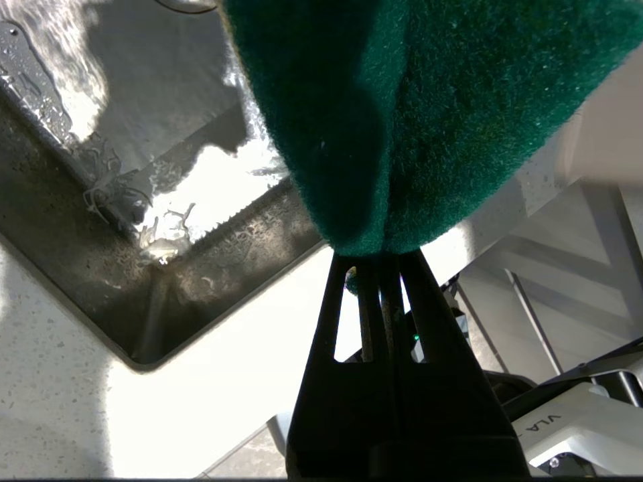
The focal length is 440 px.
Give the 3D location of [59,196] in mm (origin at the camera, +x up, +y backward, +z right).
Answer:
(43, -427, -251)

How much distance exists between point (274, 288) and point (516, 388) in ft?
1.148

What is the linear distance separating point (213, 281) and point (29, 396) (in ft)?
0.763

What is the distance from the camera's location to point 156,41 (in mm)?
482

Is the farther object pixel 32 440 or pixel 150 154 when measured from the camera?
pixel 150 154

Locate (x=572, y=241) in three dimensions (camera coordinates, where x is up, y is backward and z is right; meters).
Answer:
(-0.001, -0.631, 0.372)

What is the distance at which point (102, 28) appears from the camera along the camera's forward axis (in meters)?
0.464

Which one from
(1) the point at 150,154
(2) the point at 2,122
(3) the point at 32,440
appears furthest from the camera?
(1) the point at 150,154

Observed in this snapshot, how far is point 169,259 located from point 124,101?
18.5cm

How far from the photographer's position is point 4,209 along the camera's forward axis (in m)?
0.324

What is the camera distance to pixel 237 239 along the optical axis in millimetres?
545

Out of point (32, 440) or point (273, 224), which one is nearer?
point (32, 440)

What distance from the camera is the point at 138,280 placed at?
46.7 cm

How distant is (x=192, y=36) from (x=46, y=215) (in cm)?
25.3

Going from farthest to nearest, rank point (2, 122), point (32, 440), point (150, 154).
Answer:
1. point (150, 154)
2. point (2, 122)
3. point (32, 440)

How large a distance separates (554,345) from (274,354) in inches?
30.04

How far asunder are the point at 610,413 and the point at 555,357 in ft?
2.018

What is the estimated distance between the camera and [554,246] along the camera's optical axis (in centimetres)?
68.8

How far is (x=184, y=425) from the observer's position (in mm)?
360

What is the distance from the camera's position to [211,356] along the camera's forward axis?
35.3 centimetres

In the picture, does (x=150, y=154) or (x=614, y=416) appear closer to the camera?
(x=614, y=416)

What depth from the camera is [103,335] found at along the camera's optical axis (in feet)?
1.113

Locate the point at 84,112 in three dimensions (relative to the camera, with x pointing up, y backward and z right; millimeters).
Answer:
(136, -473, -252)
